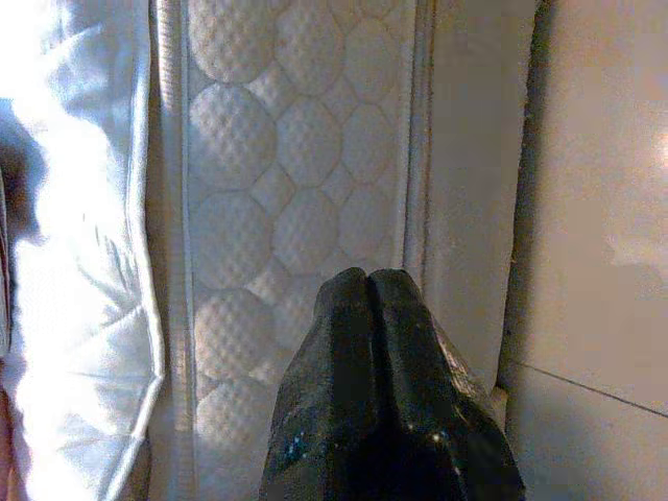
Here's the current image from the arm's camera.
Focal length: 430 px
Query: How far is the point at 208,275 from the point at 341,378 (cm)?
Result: 27.3 cm
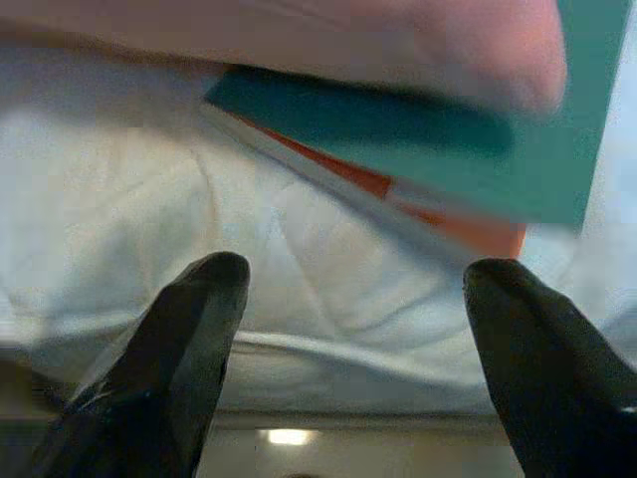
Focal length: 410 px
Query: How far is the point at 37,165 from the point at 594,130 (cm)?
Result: 21.9 cm
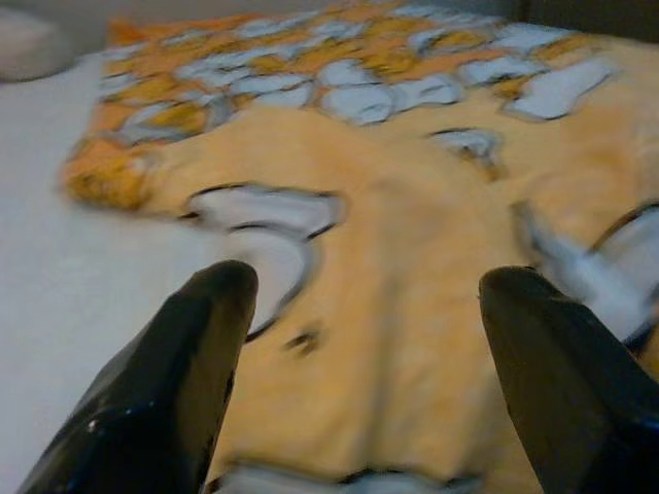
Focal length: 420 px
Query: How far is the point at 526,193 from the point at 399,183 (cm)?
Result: 11.5 cm
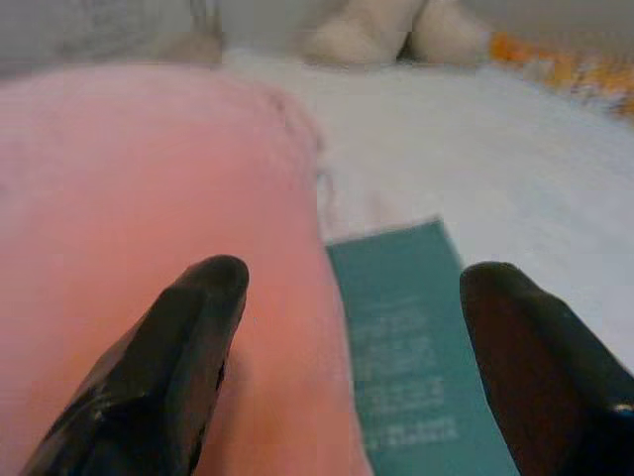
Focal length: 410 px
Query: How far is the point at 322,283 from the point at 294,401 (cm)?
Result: 6.4 cm
